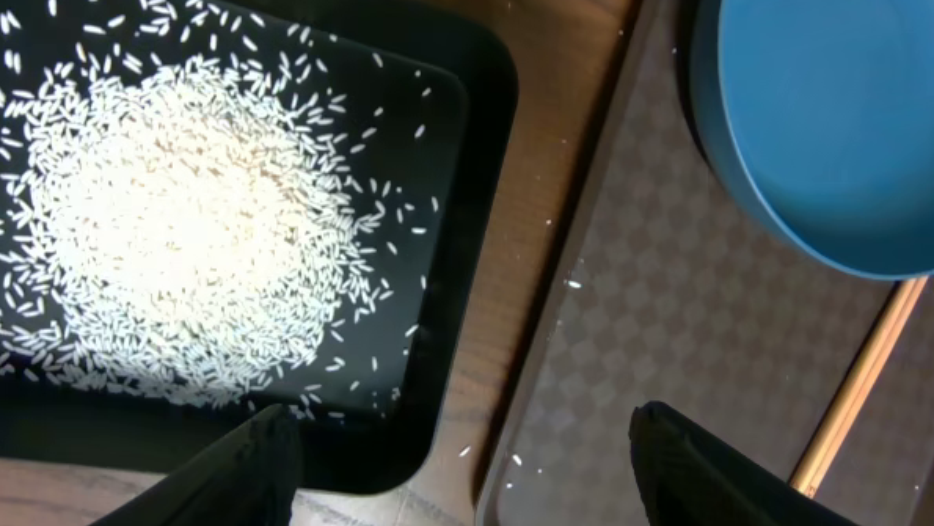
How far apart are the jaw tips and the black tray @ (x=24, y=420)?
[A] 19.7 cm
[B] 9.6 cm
[A]
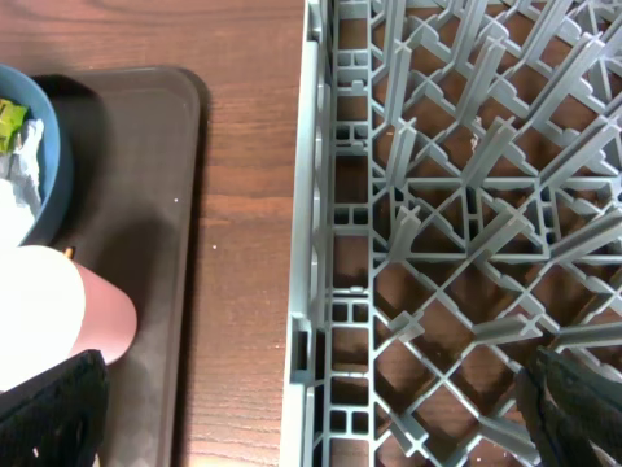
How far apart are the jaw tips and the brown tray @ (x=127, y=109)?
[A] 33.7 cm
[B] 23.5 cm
[A]
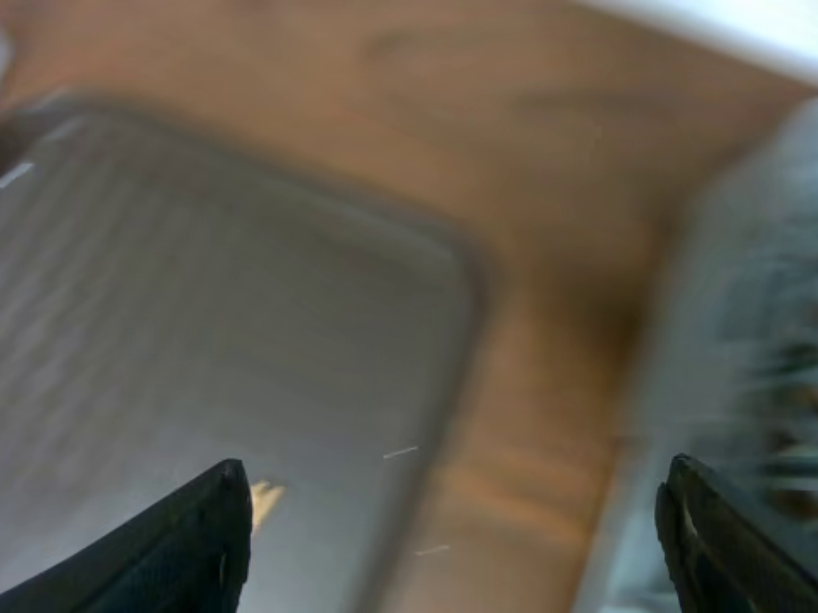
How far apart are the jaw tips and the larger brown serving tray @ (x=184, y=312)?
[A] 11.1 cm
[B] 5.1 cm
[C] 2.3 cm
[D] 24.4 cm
[D]
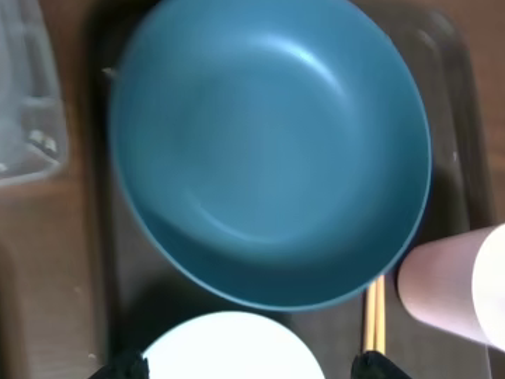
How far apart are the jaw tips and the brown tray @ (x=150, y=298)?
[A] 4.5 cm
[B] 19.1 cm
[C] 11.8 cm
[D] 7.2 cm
[B]
